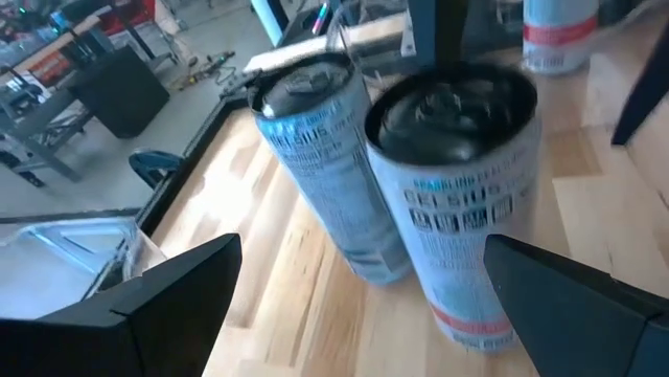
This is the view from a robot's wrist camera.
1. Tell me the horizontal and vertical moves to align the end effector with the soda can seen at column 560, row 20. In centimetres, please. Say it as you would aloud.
eighteen centimetres right, then nine centimetres up
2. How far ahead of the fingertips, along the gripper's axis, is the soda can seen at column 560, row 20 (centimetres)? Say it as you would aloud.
twenty-two centimetres
